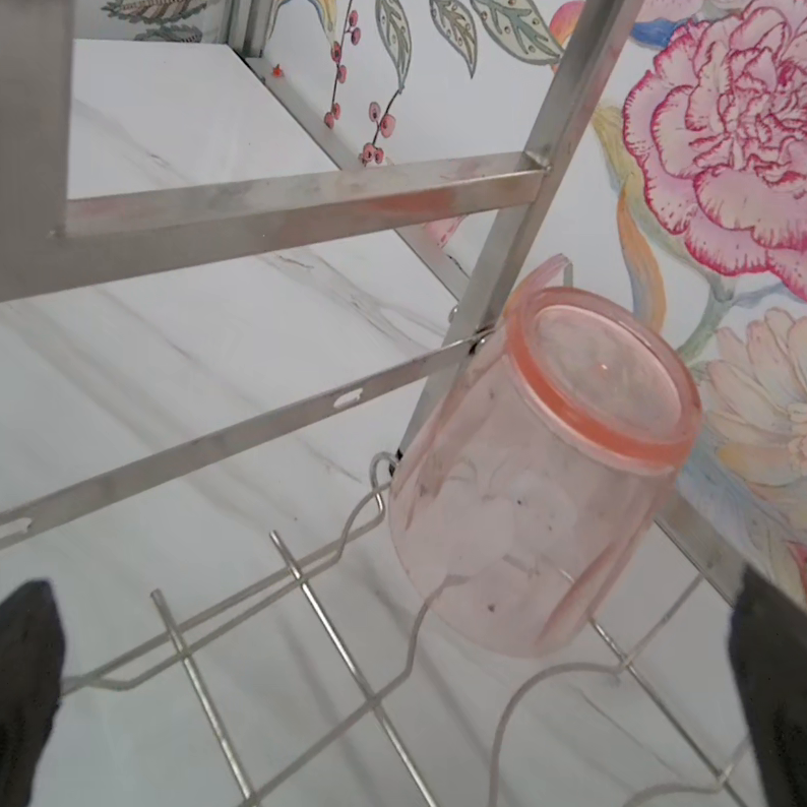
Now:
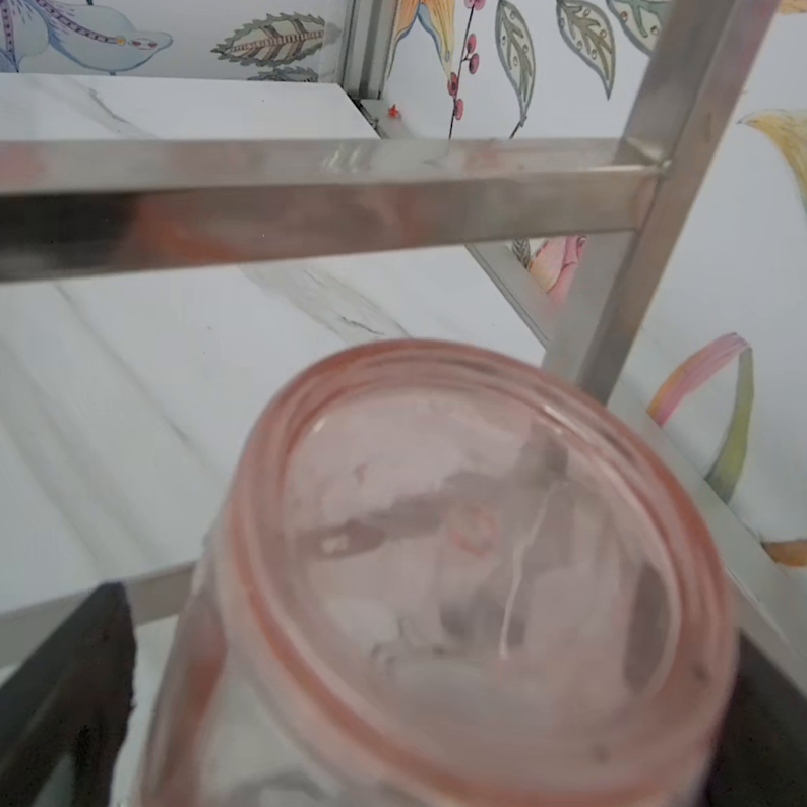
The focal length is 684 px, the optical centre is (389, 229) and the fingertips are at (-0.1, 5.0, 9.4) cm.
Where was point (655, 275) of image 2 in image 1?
[536, 229]
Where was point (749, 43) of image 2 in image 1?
[603, 78]
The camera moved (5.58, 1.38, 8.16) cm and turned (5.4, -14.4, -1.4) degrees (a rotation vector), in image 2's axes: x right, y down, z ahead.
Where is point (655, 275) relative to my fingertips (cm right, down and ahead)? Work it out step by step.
In image 1: (536, 229)
Lens distortion: small
Corrected for the turn = (536, 229) rotated by (-5.4, 14.4, 1.4) degrees = (731, 303)
Parallax in x = 731 - 655 = 76 px
Pixels from centre = 731 - 389 = 342 px
Depth = (focal length * move right - pixels from centre * move ahead) / parallax = (684 * 5.58 - 342 * 8.16) / 76 = (3816.72 - 2790.72) / 76 = 1026 / 76 = 13.5 cm
Right of the camera = (x - centre x) * depth / focal length = (655 - 389) * 13.5 / 684 = 5.2 cm
Down from the camera = (y - centre y) * depth / focal length = (275 - 229) * 13.5 / 684 = 0.9 cm
Offset = (right, down, depth) - fingertips = (5.2, 0.9, 13.5) - (-0.1, 5.0, 9.4) = (5.3, -4.1, 4.1) cm
Between the fingers? no
